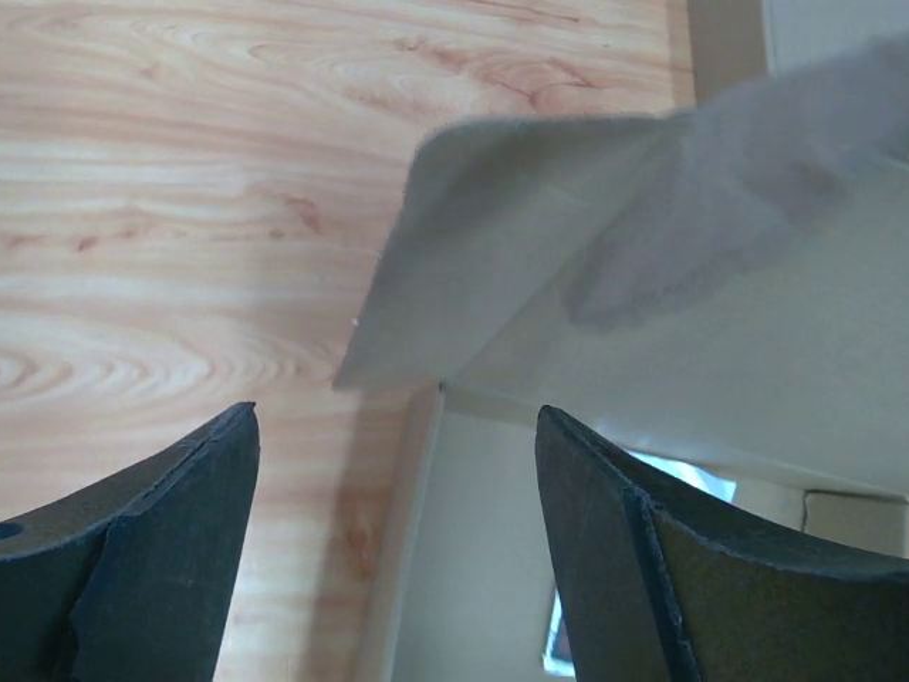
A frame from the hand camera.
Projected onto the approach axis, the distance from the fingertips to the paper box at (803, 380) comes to 6 cm.
